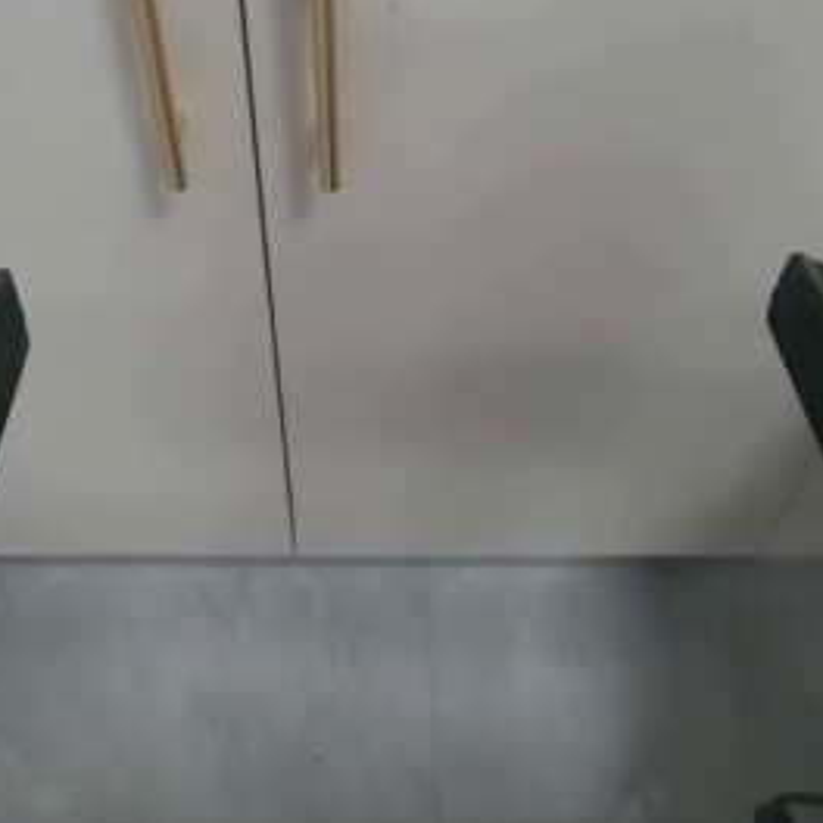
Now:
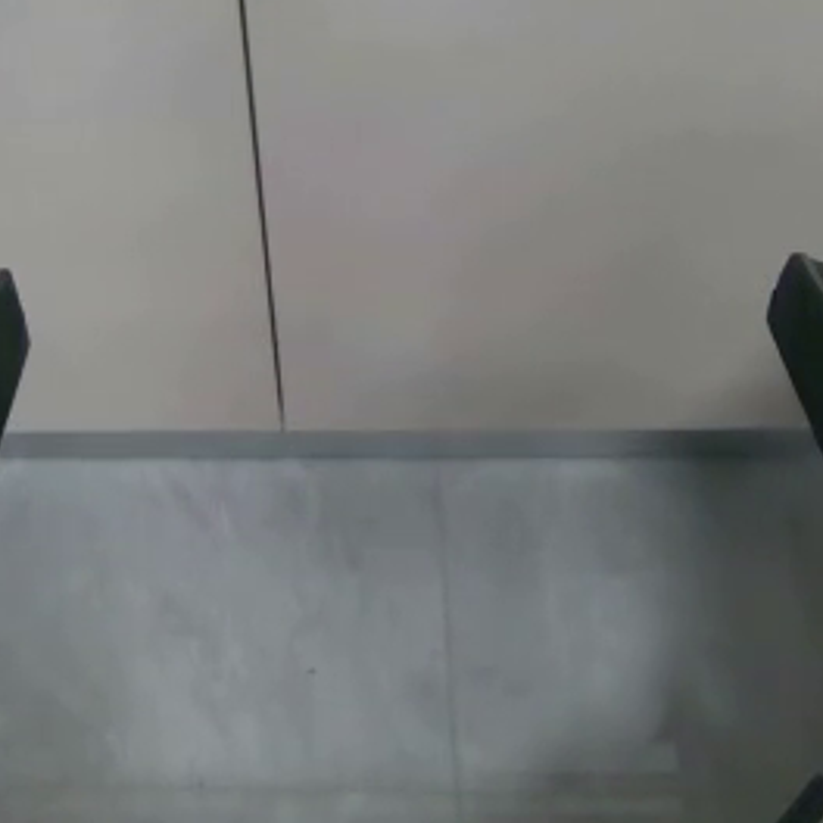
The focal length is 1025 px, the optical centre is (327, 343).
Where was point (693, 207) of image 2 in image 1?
[633, 407]
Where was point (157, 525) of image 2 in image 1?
[188, 626]
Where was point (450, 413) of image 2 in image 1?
[437, 544]
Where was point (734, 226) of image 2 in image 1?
[667, 419]
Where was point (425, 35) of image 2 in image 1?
[415, 299]
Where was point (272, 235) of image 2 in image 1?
[291, 424]
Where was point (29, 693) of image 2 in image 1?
[83, 777]
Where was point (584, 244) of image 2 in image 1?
[545, 431]
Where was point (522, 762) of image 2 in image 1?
out of view
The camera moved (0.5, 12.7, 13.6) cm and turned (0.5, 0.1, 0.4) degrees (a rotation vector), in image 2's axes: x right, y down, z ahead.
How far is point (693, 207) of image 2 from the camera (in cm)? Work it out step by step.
Same point in image 1: (633, 407)
Lens distortion: small
Corrected for the turn = (633, 407) rotated by (-0.5, -0.1, -0.4) degrees = (632, 414)
Disparity in y = 414 - 207 = 207 px
Pixels from centre = 414 - 343 = 71 px
Depth = (focal length · move down - pixels from centre · move ahead) / disparity = (1025 · 12.7 - 71 · 13.6) / 207 = (13017.5 - 965.6) / 207 = 12051.9 / 207 = 58.2 cm
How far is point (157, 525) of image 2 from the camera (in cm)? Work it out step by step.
Same point in image 1: (188, 626)
Lens distortion: small
Corrected for the turn = (188, 626) rotated by (-0.5, -0.1, -0.4) degrees = (188, 637)
Disparity in y = 637 - 525 = 112 px
Pixels from centre = 637 - 343 = 294 px
Depth = (focal length · move down - pixels from centre · move ahead) / disparity = (1025 · 12.7 - 294 · 13.6) / 112 = (13017.5 - 3998.4) / 112 = 9019.1 / 112 = 80.5 cm
